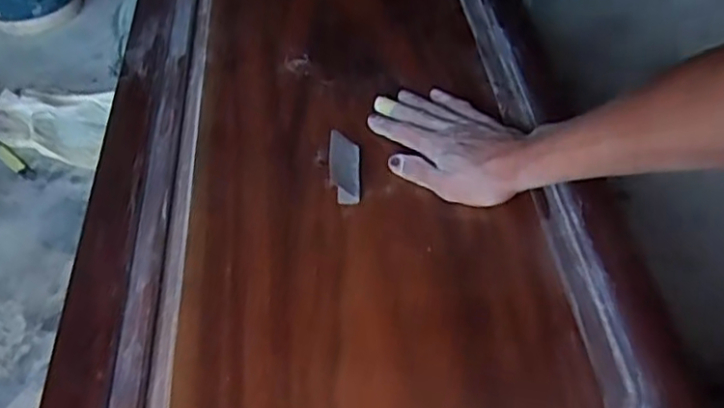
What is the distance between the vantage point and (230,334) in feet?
1.726

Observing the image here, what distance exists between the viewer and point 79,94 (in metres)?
1.108

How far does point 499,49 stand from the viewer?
757mm

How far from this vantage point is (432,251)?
22.27 inches

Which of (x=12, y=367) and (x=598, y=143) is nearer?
(x=598, y=143)

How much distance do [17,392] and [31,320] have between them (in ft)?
0.305

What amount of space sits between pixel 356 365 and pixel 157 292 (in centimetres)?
18.8

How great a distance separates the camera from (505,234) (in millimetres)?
580

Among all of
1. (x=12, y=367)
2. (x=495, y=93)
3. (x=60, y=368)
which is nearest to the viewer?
(x=60, y=368)

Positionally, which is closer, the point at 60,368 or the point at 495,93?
the point at 60,368

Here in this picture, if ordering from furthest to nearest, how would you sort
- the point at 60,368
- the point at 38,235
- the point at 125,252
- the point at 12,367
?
1. the point at 38,235
2. the point at 12,367
3. the point at 125,252
4. the point at 60,368

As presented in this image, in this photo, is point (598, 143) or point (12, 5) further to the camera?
point (12, 5)

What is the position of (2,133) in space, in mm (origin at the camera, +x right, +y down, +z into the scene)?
(-580, -113, 1062)

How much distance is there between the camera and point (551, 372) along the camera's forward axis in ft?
1.614

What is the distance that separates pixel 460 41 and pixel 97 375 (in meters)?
0.528

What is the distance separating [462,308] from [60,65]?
98.7cm

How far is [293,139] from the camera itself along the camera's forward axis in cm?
68.0

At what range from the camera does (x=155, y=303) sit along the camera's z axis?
1.819 ft

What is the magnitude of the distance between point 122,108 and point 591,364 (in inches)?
20.24

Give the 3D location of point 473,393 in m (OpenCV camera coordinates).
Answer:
(0.081, 0.138, 0.479)

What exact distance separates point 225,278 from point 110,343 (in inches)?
4.07

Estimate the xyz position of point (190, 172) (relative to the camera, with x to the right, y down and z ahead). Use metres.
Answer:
(-0.170, -0.031, 0.651)

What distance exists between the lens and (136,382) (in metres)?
0.499
